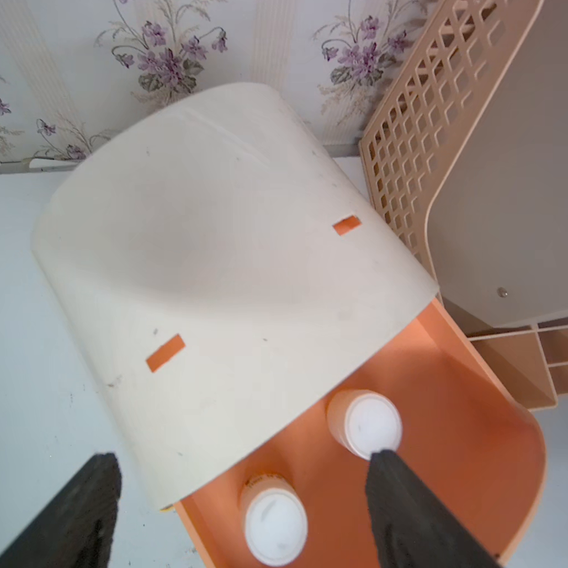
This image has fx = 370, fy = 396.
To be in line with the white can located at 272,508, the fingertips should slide 1.4cm right.
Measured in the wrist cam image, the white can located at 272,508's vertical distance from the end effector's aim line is 10.3cm down.
